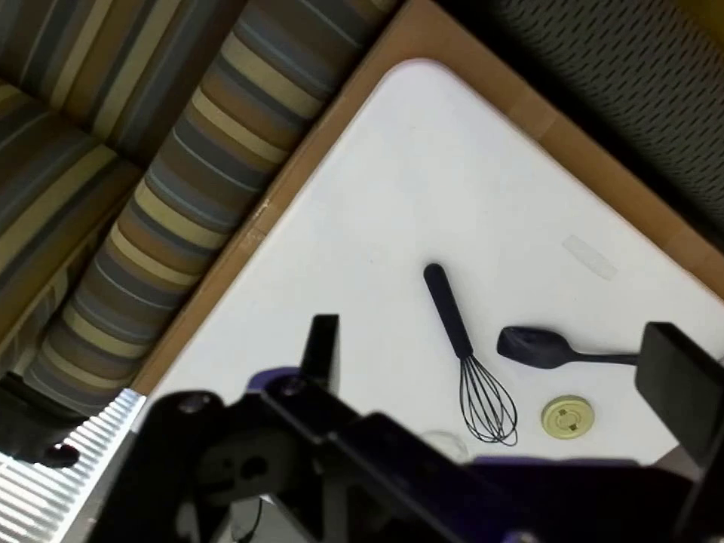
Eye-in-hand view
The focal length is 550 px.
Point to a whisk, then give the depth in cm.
(x=466, y=354), 65.7 centimeters
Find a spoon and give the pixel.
(x=542, y=348)
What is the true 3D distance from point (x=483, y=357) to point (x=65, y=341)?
As the crow flies, point (x=483, y=357) to point (x=65, y=341) is 55.3 centimeters.
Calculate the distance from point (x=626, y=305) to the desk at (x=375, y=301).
The actual distance between point (x=626, y=305) and the desk at (x=375, y=301) is close to 29.4 centimeters.
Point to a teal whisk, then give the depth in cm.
I can't spot any teal whisk.
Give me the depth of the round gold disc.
From the viewpoint of this photo, the round gold disc is 70.2 centimeters away.
